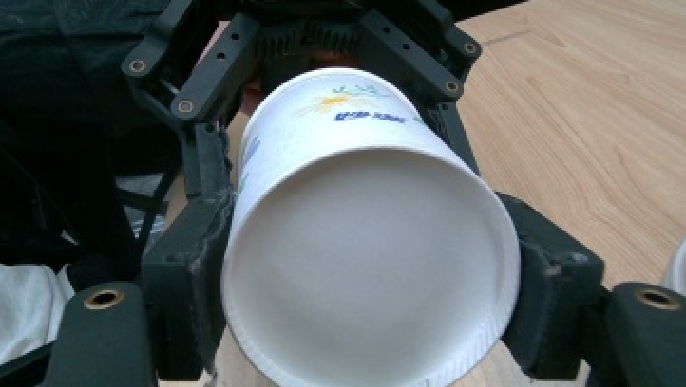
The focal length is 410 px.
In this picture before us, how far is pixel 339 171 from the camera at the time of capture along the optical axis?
2.77 inches

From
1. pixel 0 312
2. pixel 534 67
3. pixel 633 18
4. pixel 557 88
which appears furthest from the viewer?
pixel 633 18

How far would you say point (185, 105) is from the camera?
0.453ft

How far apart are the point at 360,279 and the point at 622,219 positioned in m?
0.245

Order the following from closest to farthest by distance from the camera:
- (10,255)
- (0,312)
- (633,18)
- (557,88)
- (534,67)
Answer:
(0,312) < (10,255) < (557,88) < (534,67) < (633,18)

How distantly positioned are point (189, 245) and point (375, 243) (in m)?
0.033

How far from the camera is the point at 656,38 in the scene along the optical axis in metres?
0.393

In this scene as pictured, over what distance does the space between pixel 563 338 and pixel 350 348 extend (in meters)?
0.038

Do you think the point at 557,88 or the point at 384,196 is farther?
the point at 557,88

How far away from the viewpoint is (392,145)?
0.068 m

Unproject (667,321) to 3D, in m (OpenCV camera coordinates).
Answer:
(0.048, 0.019, 0.064)

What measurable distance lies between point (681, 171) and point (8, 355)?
433 mm

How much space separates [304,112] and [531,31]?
0.449 meters

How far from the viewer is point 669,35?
0.393m

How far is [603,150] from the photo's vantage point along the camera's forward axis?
0.304m

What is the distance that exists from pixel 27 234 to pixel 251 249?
36.7cm

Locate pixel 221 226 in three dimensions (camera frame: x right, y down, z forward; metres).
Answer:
(-0.025, 0.007, 0.082)

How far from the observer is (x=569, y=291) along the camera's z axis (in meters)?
0.072

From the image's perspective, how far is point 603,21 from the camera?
1.431 feet

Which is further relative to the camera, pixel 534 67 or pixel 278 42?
pixel 534 67

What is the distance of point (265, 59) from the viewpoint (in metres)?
0.163

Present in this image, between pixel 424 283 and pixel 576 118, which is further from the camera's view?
pixel 576 118

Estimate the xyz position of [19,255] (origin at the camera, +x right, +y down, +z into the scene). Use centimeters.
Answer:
(-26.8, 5.1, 32.4)
